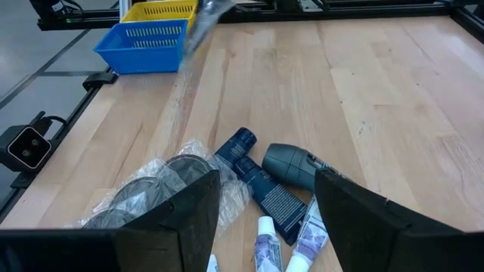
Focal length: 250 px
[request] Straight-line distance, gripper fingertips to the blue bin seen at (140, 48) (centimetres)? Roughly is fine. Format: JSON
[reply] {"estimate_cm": 40}
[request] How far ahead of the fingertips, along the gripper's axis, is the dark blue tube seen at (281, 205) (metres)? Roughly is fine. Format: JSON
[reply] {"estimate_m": 0.12}
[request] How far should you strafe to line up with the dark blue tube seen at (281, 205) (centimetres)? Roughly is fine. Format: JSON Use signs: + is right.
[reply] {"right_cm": 3}
